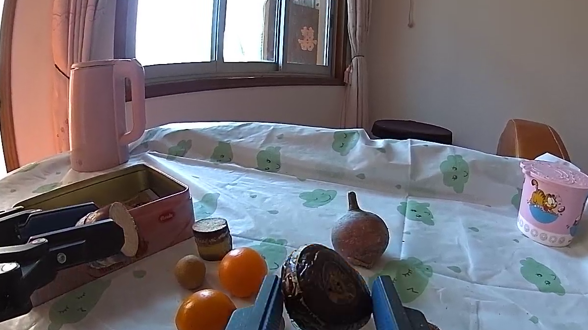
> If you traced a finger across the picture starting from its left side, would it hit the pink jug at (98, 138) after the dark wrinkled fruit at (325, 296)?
no
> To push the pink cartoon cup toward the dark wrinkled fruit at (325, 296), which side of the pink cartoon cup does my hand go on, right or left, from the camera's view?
right
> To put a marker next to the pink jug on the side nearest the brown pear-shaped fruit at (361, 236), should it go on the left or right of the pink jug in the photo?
right
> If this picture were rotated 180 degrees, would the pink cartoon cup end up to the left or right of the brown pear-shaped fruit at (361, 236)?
left
